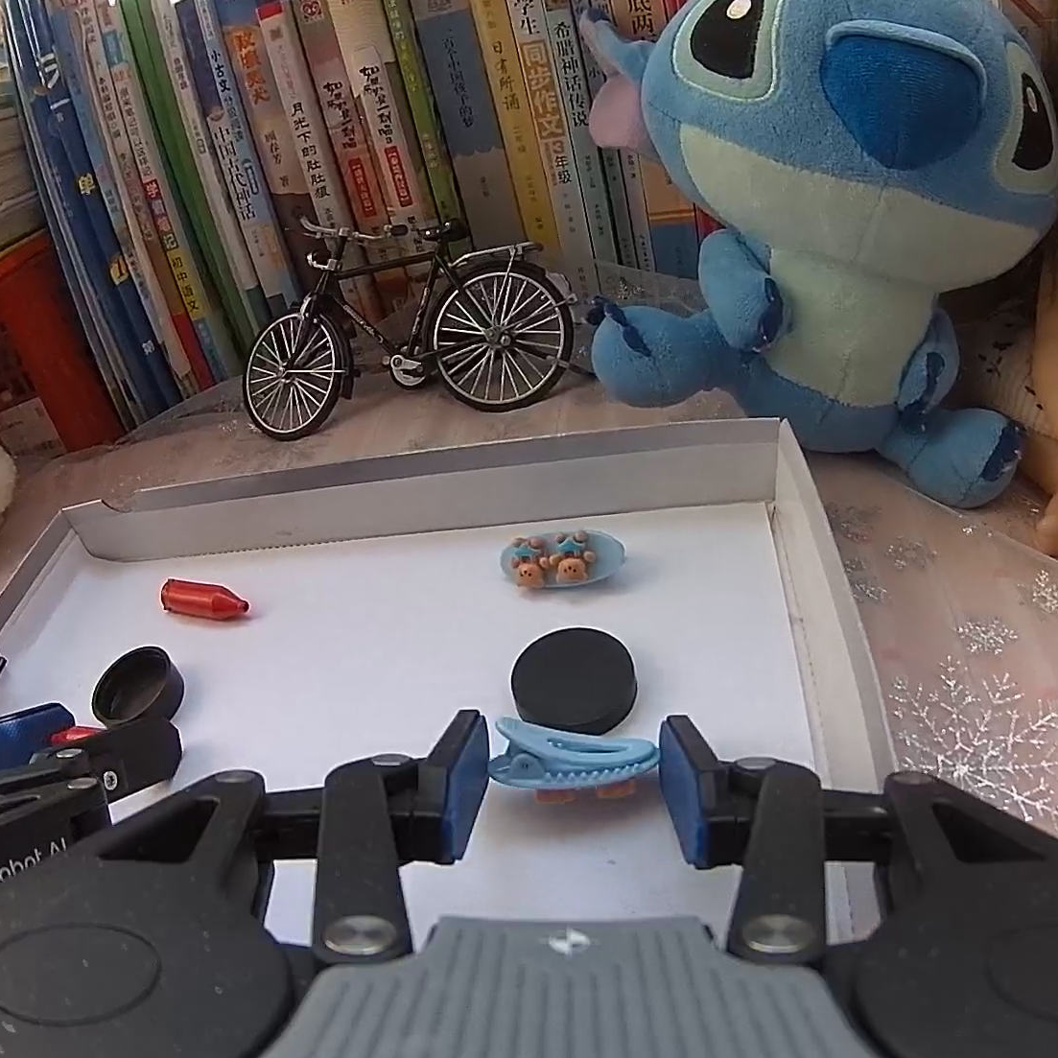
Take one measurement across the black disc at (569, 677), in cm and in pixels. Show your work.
Physical size ≈ 3.5 cm
Endpoints: (513, 667), (637, 690)
Apparent size = √((637 − 513)² + (690 − 667)²) = 126 px
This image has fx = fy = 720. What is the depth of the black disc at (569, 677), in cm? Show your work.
Distance from the camera = focal length × physical size / apparent size = 720 × 3.5 / 126 = 20.0 cm
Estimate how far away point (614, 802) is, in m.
0.166
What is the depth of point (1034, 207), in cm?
17.3
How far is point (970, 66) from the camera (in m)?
0.139
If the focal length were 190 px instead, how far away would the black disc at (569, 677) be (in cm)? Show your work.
Distance from the camera = focal length × physical size / apparent size = 190 × 3.5 / 126 = 5.3 cm
